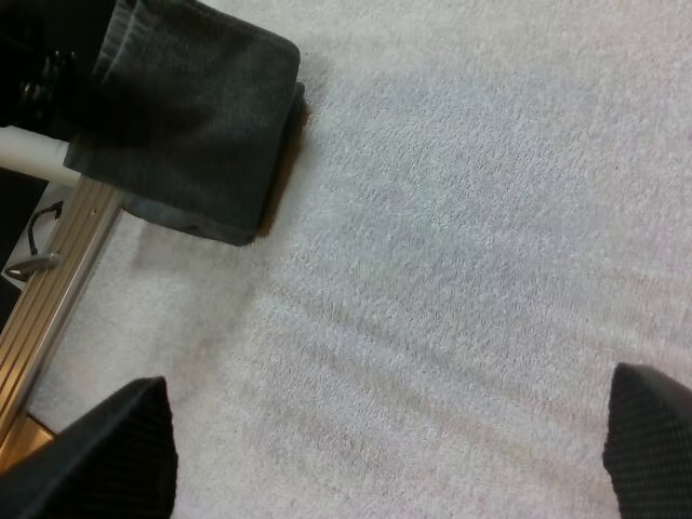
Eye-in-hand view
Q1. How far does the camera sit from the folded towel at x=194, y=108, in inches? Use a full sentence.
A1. The scene depth at the folded towel at x=194, y=108 is 19.0 in.

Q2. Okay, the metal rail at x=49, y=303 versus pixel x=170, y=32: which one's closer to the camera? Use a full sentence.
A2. Of the metal rail at x=49, y=303 and pixel x=170, y=32, nearest the camera position is pixel x=170, y=32.

